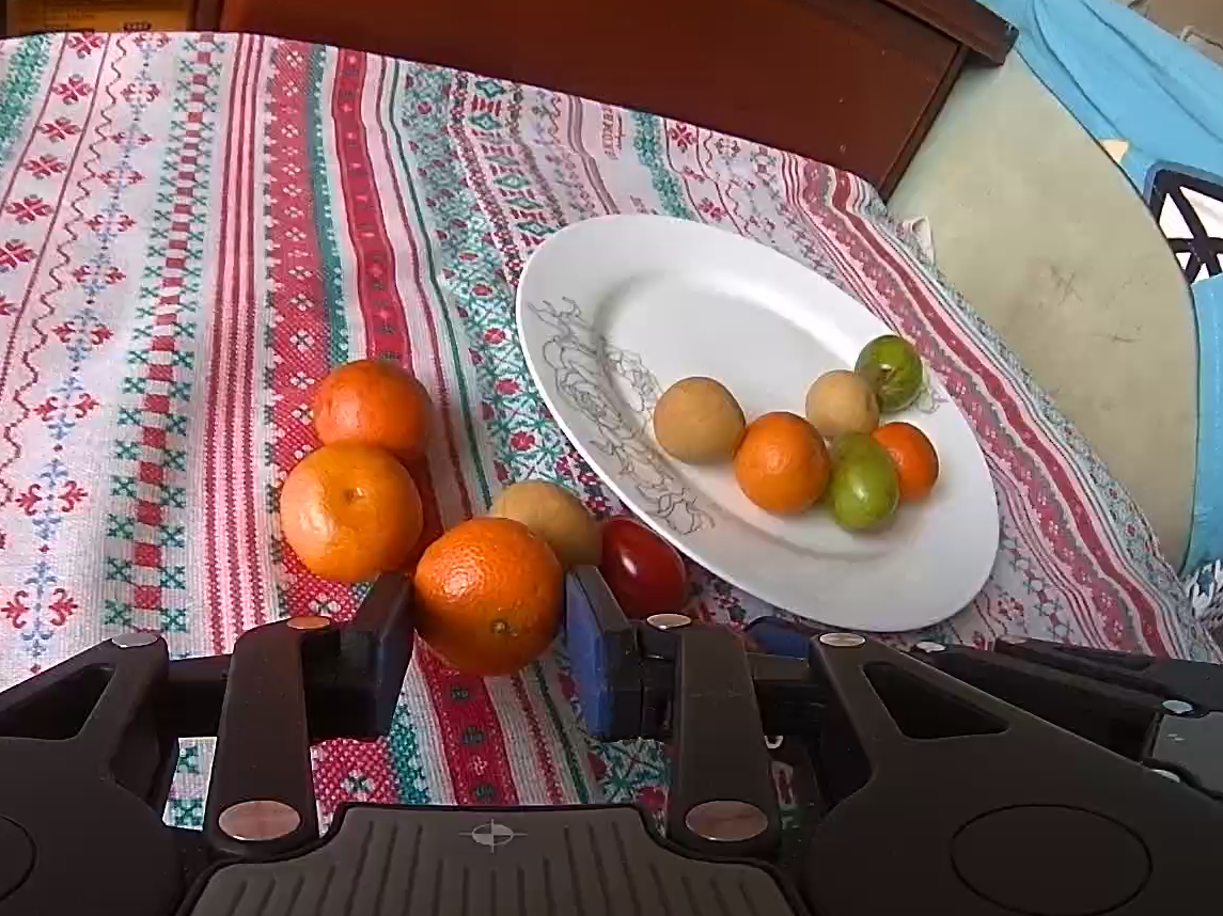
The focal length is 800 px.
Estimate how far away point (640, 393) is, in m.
0.262
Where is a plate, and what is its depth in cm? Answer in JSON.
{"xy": [627, 302], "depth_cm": 29.8}
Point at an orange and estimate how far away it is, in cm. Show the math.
Location: (490, 586)
Endpoints: (488, 518), (488, 674)
Size in the image = 674 - 518 = 156 px
True size ≈ 3.0 cm
Distance from the camera = focal length · true size / size in the image = 800 · 3.0 / 156 = 15.4 cm
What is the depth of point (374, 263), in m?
0.270
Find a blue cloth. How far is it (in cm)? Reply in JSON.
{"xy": [1137, 100], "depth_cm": 32.1}
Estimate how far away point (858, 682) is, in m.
0.082
